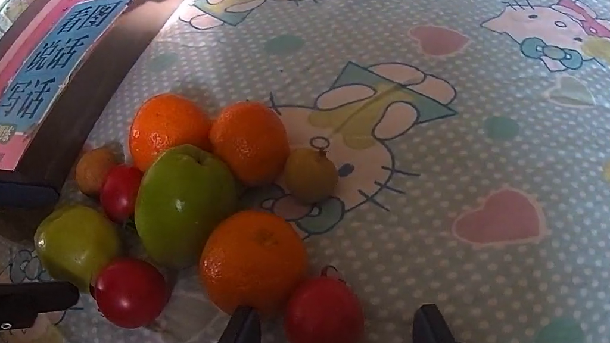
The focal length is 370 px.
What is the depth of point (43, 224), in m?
0.134
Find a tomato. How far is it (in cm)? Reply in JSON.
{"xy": [323, 319], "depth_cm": 11.3}
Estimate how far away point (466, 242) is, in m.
0.136
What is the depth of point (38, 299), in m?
0.109
